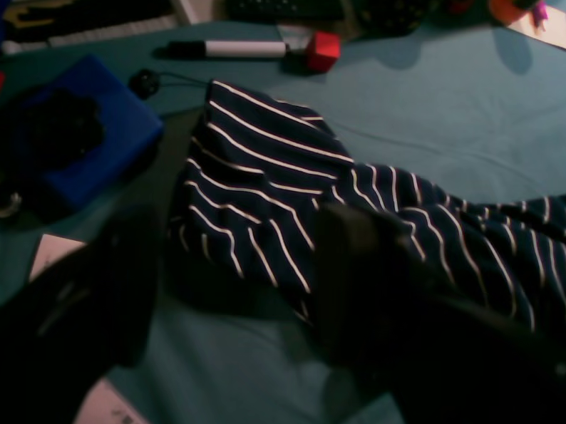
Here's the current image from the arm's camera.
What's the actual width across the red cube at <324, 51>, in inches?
1.6 inches
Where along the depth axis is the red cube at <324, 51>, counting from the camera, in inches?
17.5 inches
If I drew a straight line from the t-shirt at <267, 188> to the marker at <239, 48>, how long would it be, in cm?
17.5 centimeters
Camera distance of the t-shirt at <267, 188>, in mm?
383 millimeters
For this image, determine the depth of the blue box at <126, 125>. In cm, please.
35.4 centimeters
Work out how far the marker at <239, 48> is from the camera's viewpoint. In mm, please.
432 millimeters
